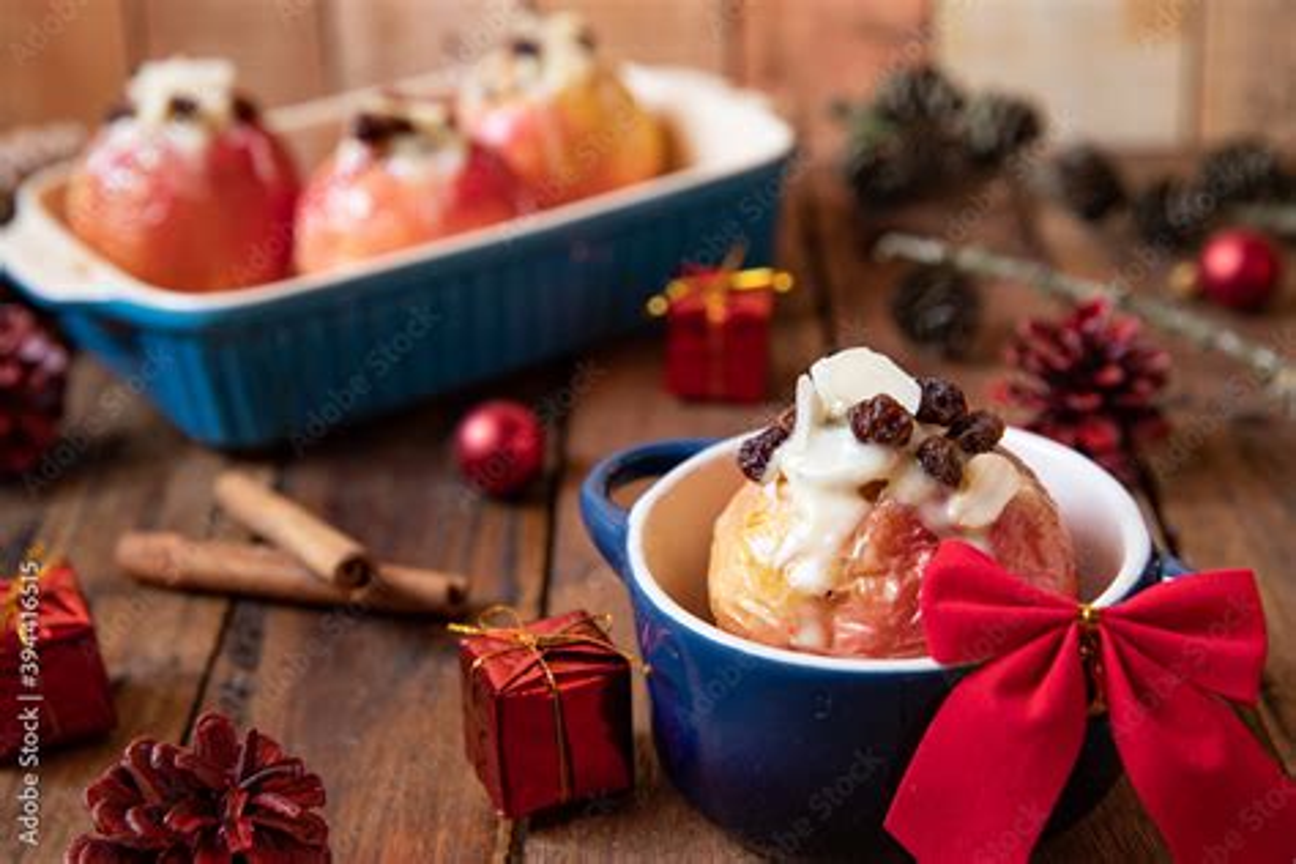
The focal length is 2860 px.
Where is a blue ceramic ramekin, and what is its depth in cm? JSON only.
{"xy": [805, 704], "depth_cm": 50.4}
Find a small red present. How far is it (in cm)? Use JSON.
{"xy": [545, 712], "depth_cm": 53.9}
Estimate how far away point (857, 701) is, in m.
0.501
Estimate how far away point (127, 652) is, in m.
0.620
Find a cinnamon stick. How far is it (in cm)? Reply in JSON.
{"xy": [280, 575], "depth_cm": 63.4}
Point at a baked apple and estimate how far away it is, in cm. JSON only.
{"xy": [870, 512], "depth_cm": 51.5}
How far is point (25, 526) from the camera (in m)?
0.678
